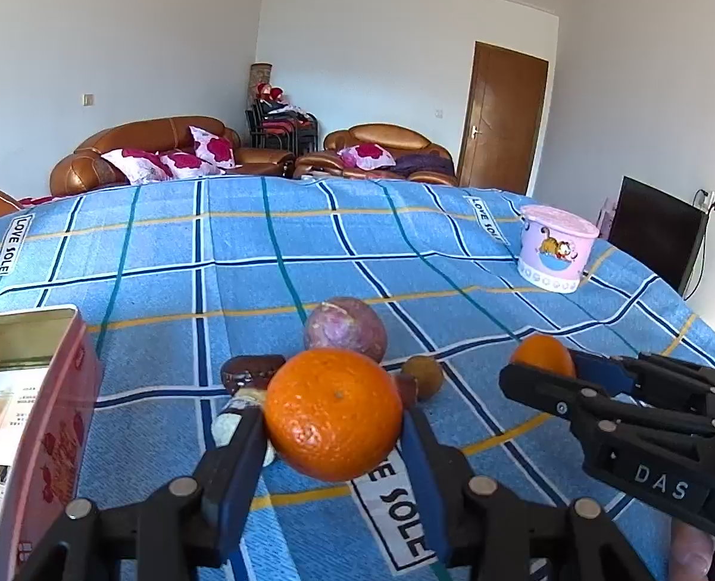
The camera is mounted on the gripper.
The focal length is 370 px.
the spot at 184,90 depth (from camera) = 2798 millimetres
the spot at 280,284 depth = 307 millimetres
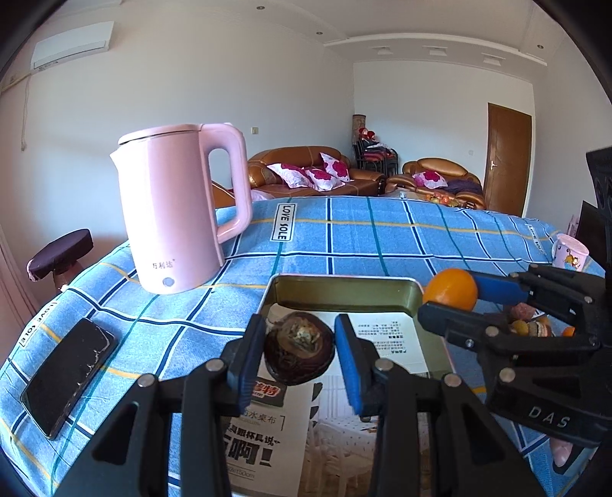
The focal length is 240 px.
the spot at 119,158 depth (from camera) = 204 millimetres
the spot at 130,198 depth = 226 millimetres
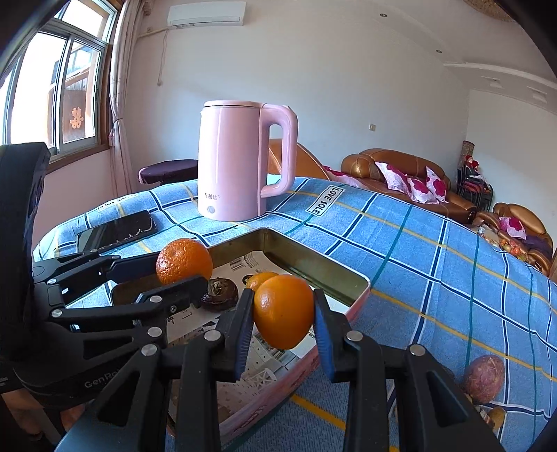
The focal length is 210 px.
the spot at 300,368 depth (from camera) = 116 millimetres
the spot at 356,344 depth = 71 millimetres
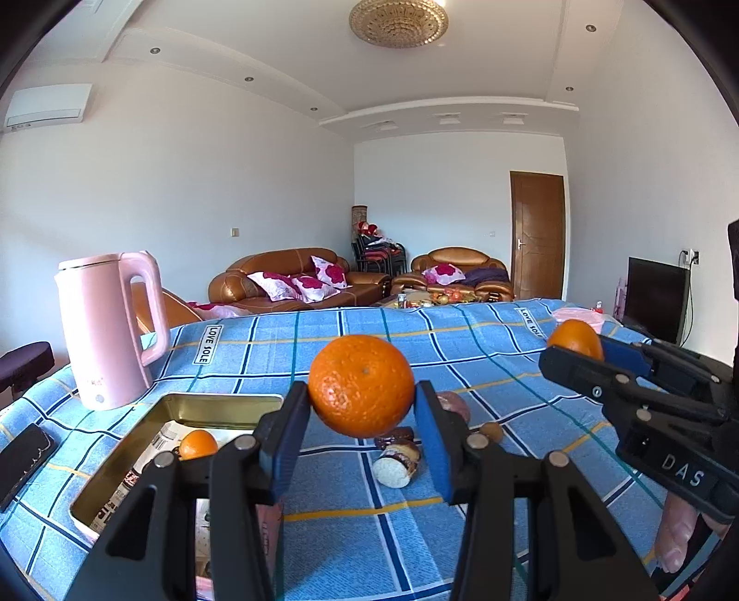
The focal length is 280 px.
the spot at 403,536 depth (from camera) = 154 millimetres
the spot at 362,555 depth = 138 millimetres
